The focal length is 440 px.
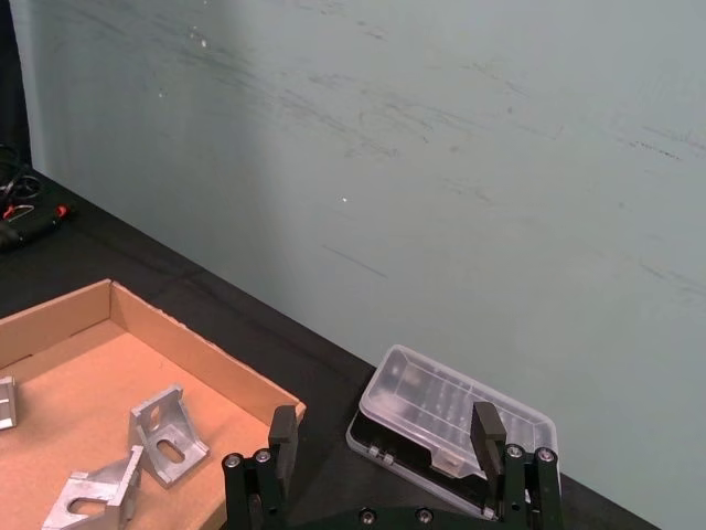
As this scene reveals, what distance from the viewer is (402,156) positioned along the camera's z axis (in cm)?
61.8

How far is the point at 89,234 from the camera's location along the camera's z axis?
470 mm

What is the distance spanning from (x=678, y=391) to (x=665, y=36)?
426mm

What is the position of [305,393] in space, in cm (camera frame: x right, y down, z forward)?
(-4.1, 11.1, 37.7)

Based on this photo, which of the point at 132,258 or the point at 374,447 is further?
the point at 132,258

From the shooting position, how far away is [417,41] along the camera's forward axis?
55.8 centimetres

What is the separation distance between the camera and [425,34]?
1.811ft

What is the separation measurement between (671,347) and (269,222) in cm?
61.5

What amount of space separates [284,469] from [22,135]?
1.03 metres

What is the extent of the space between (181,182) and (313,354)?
54.7 cm

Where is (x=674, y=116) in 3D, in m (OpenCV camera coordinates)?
(0.351, -0.163, 0.469)

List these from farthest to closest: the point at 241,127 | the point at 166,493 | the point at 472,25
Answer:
the point at 241,127, the point at 472,25, the point at 166,493

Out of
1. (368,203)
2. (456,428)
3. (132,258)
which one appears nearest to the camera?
(456,428)

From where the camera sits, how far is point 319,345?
43.4 centimetres

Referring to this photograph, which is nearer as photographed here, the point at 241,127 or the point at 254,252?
the point at 241,127

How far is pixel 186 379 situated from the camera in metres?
0.35

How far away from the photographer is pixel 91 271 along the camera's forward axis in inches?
16.59

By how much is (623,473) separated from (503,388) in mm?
203

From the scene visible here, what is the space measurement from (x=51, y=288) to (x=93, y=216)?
0.14 metres

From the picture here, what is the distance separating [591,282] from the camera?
560mm

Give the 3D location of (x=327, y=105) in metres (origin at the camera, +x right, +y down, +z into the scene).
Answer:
(-0.037, -0.237, 0.642)

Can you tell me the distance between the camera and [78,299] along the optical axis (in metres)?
0.34

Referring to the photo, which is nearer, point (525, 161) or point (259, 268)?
point (525, 161)
